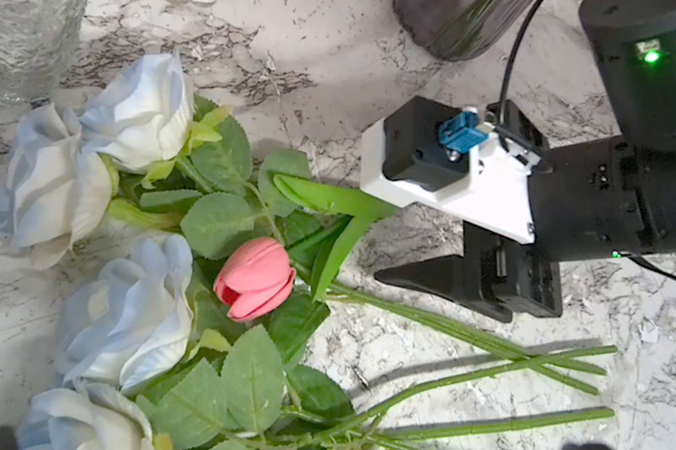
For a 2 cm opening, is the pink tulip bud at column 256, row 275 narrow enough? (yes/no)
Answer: no
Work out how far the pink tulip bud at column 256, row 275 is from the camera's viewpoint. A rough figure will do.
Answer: Around 29 cm.
